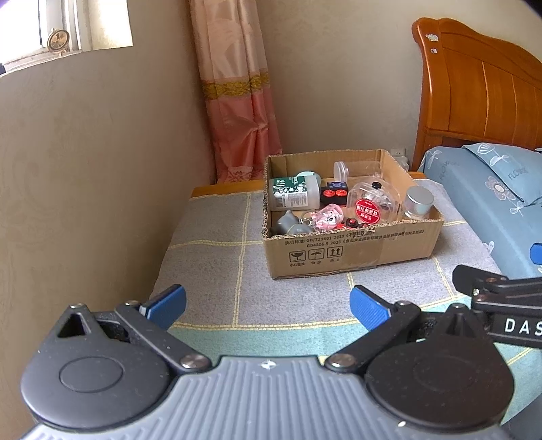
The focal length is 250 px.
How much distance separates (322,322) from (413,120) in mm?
1159

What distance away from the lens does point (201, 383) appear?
51 millimetres

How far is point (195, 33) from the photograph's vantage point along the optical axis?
1.905ft

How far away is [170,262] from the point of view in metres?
0.38

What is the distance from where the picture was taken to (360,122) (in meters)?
1.05

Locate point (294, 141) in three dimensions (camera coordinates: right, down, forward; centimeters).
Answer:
(12.2, -40.1, 112.8)

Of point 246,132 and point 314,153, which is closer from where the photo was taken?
point 314,153

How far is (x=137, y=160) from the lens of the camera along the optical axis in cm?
41.5

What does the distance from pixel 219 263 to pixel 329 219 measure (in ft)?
0.56

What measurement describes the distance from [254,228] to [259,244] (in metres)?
0.04

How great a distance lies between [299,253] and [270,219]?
0.247ft

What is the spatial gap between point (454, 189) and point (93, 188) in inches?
40.15

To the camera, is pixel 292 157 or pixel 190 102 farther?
pixel 190 102

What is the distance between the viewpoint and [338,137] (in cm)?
110.7

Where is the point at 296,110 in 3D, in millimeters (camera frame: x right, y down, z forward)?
(127, -519, 1035)

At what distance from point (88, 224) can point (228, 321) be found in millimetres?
235

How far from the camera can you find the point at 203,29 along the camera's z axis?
55.3 cm

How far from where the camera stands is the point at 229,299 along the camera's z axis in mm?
320

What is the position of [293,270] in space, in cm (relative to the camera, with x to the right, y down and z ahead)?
(3.2, 5.6, 32.5)

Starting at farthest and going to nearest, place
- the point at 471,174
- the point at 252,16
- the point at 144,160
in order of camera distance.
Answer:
the point at 471,174, the point at 252,16, the point at 144,160

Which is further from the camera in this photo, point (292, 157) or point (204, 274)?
point (292, 157)

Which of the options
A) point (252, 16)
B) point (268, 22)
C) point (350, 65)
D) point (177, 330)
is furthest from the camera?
point (350, 65)

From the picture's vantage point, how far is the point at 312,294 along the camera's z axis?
0.31m
